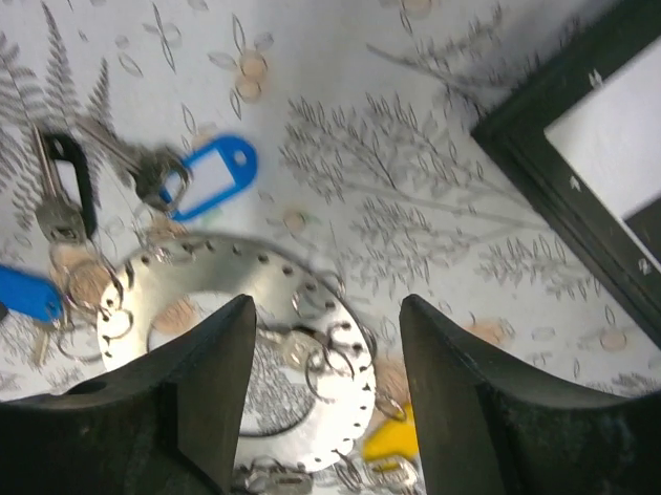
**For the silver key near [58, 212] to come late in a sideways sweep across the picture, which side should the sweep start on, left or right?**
right

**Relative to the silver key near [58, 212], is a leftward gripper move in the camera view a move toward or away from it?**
toward

